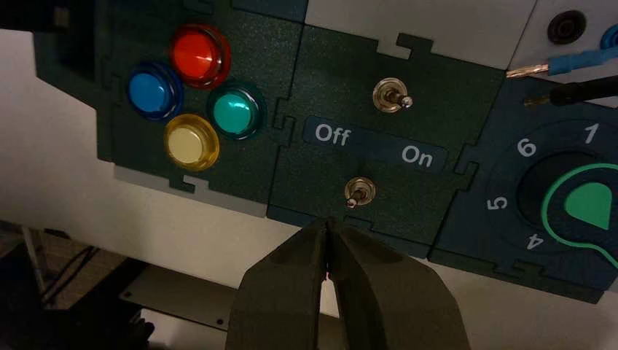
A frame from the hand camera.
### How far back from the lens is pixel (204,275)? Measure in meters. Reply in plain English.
Measured from the camera, pixel (204,275) is 0.316 m away.

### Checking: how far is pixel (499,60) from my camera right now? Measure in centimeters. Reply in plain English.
The depth of pixel (499,60) is 14.6 cm.

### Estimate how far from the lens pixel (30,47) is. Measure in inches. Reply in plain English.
Measured from the camera, pixel (30,47) is 10.4 in away.

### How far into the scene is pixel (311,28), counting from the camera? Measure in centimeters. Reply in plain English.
Looking through the camera, pixel (311,28) is about 15.2 cm away.

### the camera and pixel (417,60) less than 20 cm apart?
yep

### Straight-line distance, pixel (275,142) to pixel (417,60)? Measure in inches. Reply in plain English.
The direct distance between pixel (275,142) and pixel (417,60) works out to 3.3 in.

